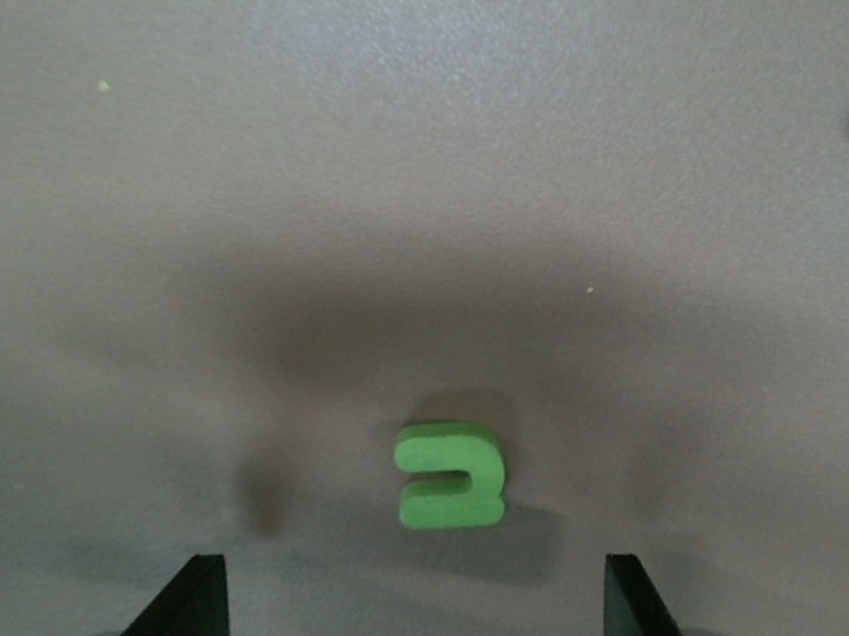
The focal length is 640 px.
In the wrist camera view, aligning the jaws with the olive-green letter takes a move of 0.02m to the right and 0.03m up.
